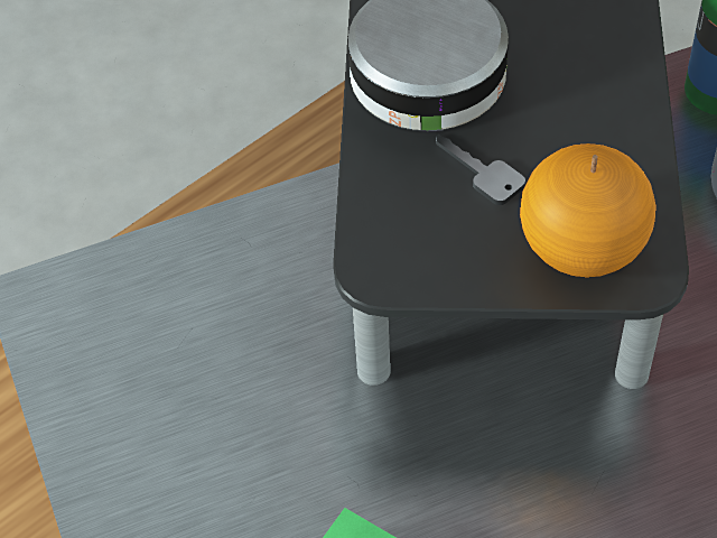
- depth at the key located at (x=487, y=176): 75.3 cm
- d(point (x=183, y=417), the key located at (x=487, y=176)): 21.0 cm
- point (x=598, y=132) ↔ point (x=244, y=354) distance: 22.9 cm
- point (x=599, y=383) z distance from camera: 79.4 cm
- farther item, point (x=166, y=177) vs point (x=244, y=354): Point (x=166, y=177)
- point (x=312, y=319) range from camera: 82.6 cm
- estimated depth of point (x=183, y=417): 79.2 cm
- point (x=598, y=132) depth value: 77.3 cm
